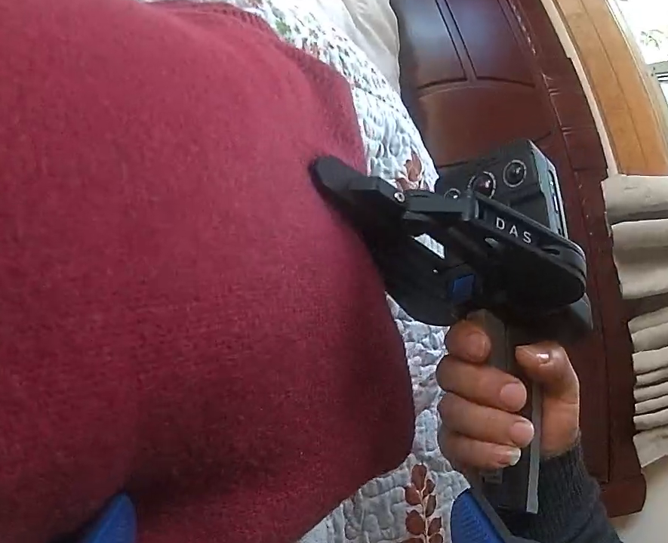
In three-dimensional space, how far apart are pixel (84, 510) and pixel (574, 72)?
Just about 115.8 cm.
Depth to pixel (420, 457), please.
It's roughly 41.9 cm from the lens.
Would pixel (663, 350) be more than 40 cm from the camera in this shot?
yes
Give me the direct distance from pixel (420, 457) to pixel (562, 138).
Around 79.4 cm.
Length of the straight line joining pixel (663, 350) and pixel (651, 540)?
roughly 48.3 cm
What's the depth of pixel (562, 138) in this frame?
Looks like 89.7 cm.
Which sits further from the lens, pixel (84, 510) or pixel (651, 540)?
Pixel (651, 540) is the more distant one.
